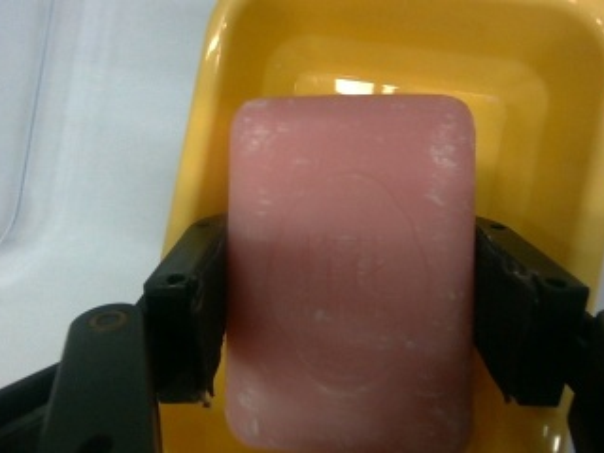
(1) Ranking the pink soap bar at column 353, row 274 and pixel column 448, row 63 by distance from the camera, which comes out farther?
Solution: Pixel column 448, row 63 is farther.
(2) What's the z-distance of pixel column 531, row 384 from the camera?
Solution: 70 millimeters, roughly.
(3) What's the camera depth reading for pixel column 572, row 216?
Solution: The depth is 87 millimeters.
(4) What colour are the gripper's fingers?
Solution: Black
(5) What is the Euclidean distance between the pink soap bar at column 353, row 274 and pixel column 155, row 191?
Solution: ~89 millimeters
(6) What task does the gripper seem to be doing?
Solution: It seems to be picking up a bar of soap from a container or placing it in one.
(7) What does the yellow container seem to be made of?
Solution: It seems to be made of shiny plastic.
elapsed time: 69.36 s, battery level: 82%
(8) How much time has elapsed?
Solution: The elapsed time is 69.36 s.
